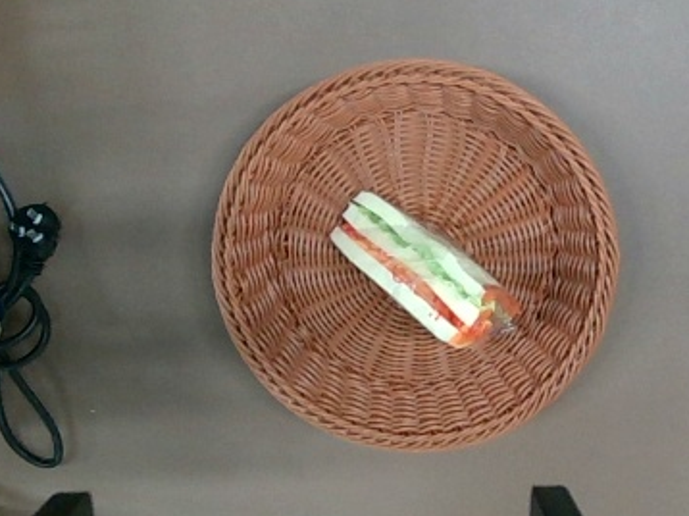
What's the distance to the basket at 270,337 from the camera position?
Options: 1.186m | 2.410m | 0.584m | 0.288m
0.584m

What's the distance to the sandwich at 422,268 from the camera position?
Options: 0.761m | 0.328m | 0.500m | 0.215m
0.500m

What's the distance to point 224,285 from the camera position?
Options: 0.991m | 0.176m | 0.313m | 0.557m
0.557m

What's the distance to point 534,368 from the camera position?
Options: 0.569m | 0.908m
0.569m

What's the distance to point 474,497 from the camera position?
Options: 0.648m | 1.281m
0.648m

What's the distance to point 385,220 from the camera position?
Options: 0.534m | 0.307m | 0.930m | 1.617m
0.534m

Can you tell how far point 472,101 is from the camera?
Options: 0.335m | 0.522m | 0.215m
0.522m

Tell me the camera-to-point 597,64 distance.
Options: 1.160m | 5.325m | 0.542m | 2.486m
0.542m

